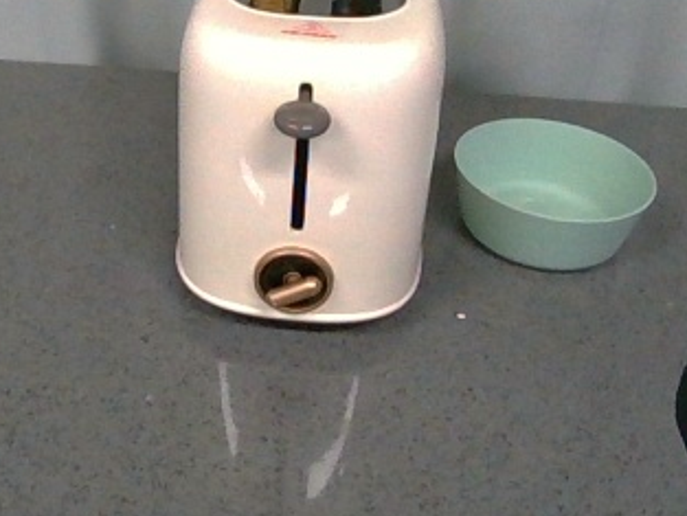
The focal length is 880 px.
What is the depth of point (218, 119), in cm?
40.1
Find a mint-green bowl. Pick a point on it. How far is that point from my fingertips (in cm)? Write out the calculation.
Where the fingertips would meet: pixel (321, 375), depth ≈ 10.2 cm
Mint-green bowl: pixel (556, 194), depth ≈ 58.1 cm
Forward = object depth − fingertip depth = 58.1 − 10.2 = 47.9 cm
Right of the fingertips ≈ 19.8 cm
Down from the fingertips ≈ -1.9 cm
Total distance = √(forward² + right² + down²) = √(47.9² + 19.8² + (-1.9)²) = 51.9 cm
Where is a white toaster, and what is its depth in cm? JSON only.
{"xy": [312, 106], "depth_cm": 37.3}
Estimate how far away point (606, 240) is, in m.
0.50
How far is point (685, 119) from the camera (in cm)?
70.4
